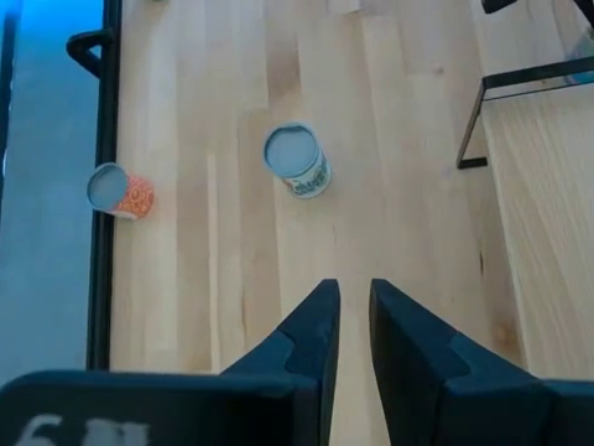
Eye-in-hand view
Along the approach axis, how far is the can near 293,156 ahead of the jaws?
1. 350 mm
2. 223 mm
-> 1.
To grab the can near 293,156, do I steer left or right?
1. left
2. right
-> 1.
